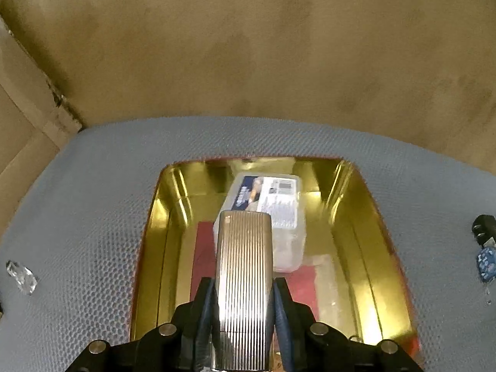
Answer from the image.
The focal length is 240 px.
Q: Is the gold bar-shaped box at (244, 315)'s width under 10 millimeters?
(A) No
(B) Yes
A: A
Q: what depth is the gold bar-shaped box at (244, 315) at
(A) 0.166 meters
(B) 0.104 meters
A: B
